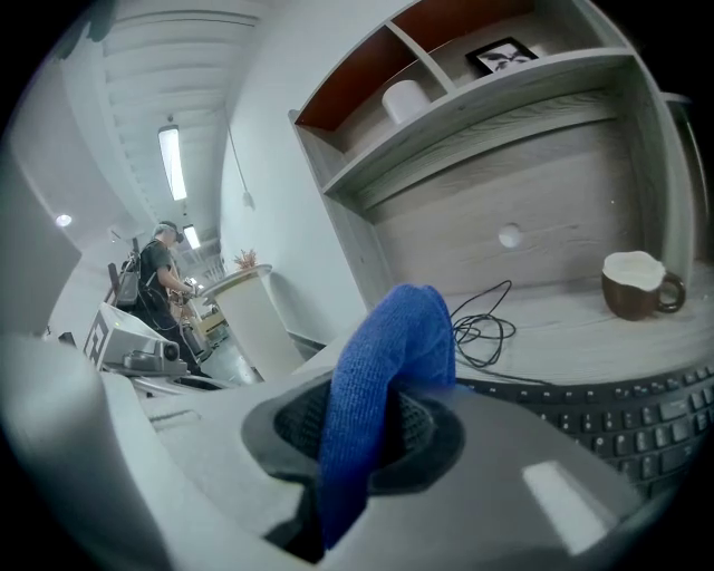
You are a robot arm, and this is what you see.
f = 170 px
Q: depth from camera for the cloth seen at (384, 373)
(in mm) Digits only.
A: 74
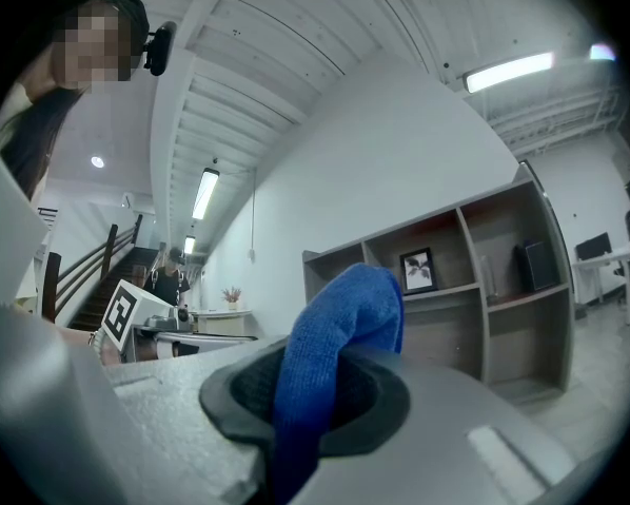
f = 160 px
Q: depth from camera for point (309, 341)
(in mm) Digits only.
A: 71
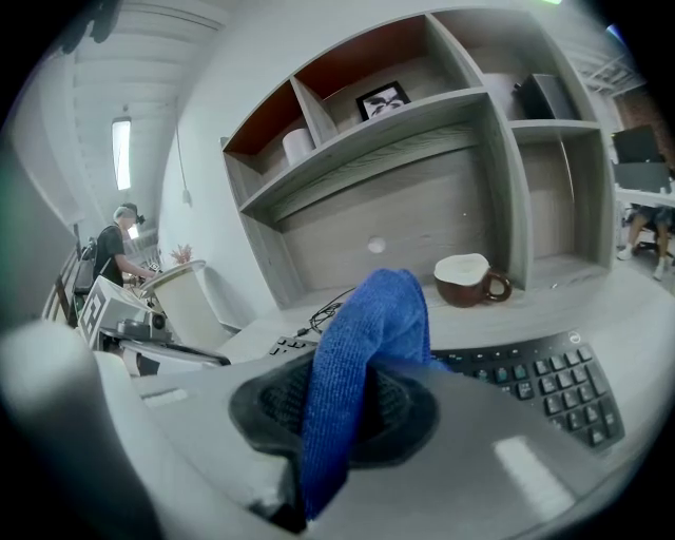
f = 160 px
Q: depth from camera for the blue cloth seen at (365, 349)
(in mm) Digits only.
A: 77
